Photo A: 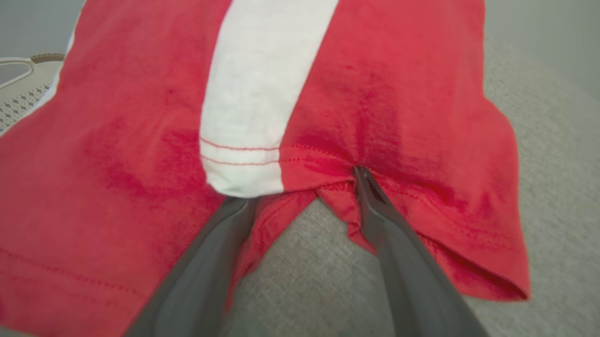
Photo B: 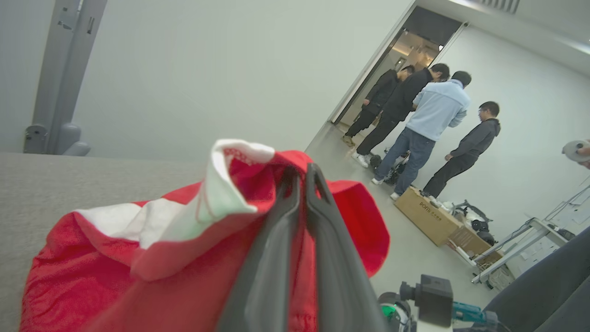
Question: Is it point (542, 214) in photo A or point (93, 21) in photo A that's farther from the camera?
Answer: point (93, 21) in photo A

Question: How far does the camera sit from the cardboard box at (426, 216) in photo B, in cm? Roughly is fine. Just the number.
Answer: 267

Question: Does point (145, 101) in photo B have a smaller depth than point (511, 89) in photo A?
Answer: No.

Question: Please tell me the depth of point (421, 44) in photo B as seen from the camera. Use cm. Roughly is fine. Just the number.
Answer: 362

